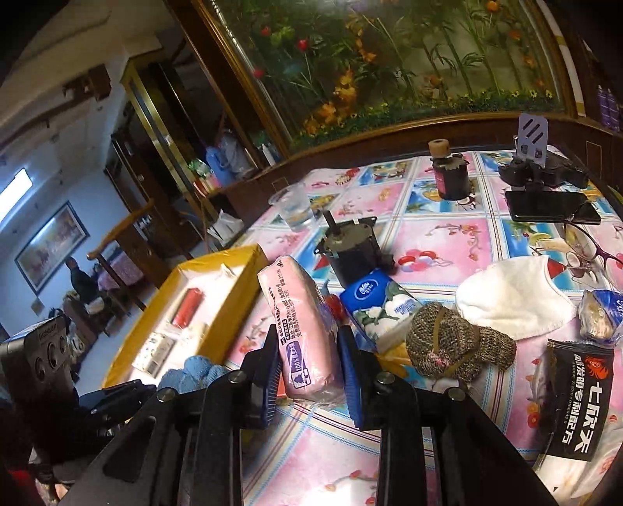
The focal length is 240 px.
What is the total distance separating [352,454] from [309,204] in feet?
1.31

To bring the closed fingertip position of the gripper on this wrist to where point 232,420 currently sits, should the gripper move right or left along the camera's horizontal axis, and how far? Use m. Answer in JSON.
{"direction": "left", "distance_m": 0.023}

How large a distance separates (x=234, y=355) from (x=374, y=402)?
0.24 m

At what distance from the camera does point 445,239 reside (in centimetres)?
26.1

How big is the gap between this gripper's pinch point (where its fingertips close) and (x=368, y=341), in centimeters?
8.7

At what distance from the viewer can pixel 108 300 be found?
8.685 ft

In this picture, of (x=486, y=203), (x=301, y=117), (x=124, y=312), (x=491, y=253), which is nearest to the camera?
(x=491, y=253)

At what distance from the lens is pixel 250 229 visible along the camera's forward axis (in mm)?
546

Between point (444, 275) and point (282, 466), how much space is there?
9.37 inches

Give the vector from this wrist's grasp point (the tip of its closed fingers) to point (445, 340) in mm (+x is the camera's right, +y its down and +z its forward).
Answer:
(90, 11, 5)

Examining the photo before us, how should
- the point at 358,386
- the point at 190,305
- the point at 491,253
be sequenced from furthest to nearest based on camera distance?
1. the point at 190,305
2. the point at 491,253
3. the point at 358,386

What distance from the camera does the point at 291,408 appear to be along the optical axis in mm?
187

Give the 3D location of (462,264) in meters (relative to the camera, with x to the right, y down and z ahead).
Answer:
(0.169, -0.005, 0.221)

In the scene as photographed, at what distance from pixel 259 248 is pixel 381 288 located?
21.6cm

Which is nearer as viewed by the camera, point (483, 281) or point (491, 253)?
point (483, 281)

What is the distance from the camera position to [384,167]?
54.6 centimetres

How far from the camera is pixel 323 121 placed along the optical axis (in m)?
1.24

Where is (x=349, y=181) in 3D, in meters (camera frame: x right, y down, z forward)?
(0.105, -0.221, 0.568)

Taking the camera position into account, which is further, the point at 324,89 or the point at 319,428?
the point at 324,89

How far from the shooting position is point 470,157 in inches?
15.83

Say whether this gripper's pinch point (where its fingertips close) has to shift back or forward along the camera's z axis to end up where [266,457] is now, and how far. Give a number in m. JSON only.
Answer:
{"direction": "forward", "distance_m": 0.024}

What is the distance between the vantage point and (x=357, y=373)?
80 millimetres

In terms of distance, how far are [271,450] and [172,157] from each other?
2.54m

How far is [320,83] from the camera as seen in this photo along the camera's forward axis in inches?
42.51

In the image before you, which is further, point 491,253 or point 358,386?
point 491,253

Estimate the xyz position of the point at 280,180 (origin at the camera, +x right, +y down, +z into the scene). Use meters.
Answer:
(-0.188, -0.615, 1.579)

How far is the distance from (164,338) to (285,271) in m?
0.30
